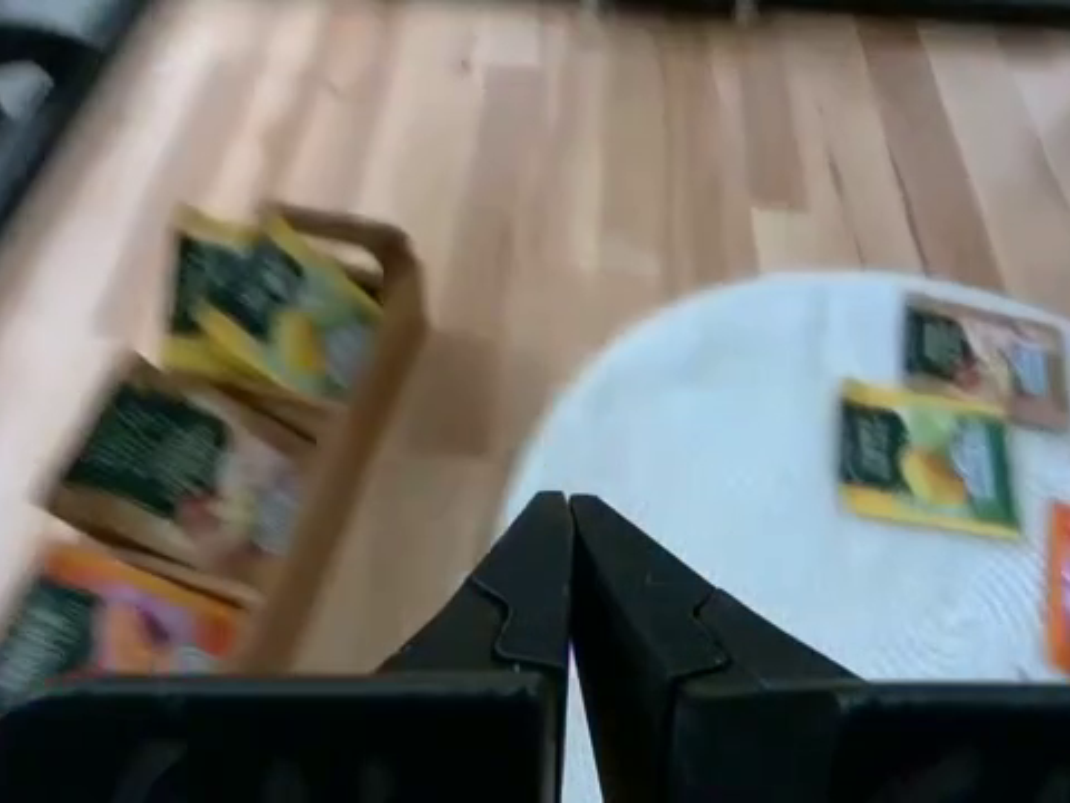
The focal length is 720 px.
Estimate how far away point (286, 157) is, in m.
0.433
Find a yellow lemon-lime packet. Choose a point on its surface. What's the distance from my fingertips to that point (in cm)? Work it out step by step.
Where the fingertips would meet: pixel (580, 534), depth ~ 11.0 cm
Yellow lemon-lime packet: pixel (288, 315), depth ~ 30.3 cm
Forward = object depth - fingertip depth = 30.3 - 11.0 = 19.3 cm
Right of the fingertips ~ -10.5 cm
Down from the fingertips ~ -5.8 cm
Straight-line distance = sqrt(forward**2 + right**2 + down**2) = sqrt(19.3**2 + (-10.5)**2 + (-5.8)**2) = 22.7 cm
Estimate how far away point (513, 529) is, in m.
0.092
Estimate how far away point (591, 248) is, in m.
0.398
